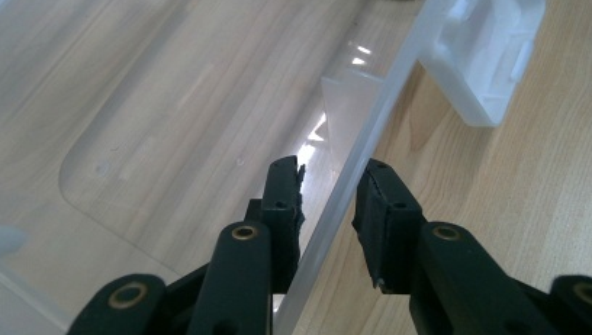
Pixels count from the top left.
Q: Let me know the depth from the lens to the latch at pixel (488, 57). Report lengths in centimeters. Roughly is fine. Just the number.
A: 13
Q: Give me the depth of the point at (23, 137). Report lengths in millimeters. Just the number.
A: 215
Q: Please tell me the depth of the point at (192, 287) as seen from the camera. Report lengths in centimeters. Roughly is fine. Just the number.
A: 7
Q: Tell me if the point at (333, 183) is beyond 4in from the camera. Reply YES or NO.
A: YES
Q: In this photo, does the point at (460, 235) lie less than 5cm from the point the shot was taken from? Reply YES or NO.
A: NO
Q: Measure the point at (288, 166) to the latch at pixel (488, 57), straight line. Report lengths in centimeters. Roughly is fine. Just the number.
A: 10
